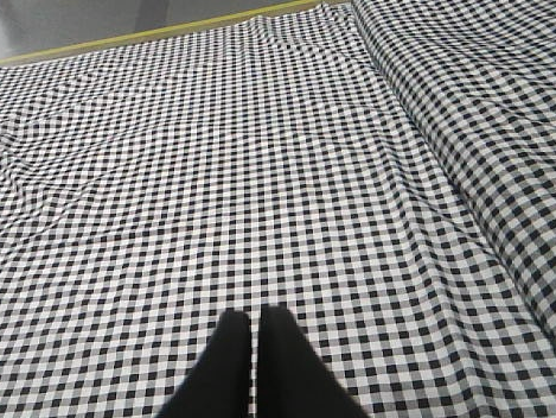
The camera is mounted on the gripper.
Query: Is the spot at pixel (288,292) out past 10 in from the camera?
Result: yes
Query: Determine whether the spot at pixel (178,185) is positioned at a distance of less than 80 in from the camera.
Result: yes
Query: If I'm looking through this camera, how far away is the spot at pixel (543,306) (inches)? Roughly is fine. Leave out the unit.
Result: 23
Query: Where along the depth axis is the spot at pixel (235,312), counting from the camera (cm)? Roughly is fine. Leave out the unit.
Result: 13
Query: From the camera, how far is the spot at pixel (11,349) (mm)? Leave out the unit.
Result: 700
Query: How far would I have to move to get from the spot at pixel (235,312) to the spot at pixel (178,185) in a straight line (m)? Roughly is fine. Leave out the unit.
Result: 0.80
